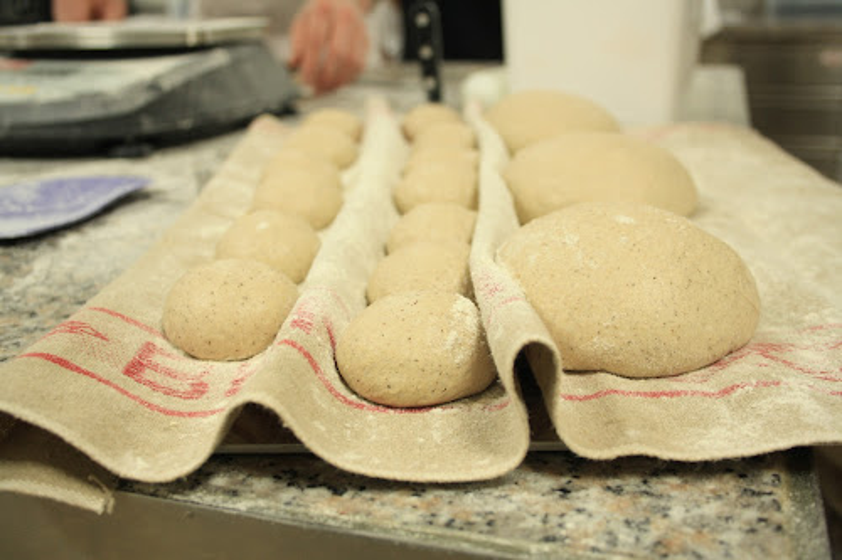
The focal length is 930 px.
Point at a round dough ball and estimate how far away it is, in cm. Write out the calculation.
Pixel: (634, 290)
Endpoints: (499, 249), (755, 323)
Size in the image = √((755 - 499)² + (323 - 249)²) = 266 px
True size ≈ 18.0 cm
Distance from the camera = focal length · true size / size in the image = 930 · 18.0 / 266 = 62.9 cm
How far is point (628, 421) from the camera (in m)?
0.559
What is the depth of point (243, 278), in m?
0.690
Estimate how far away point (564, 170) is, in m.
0.834
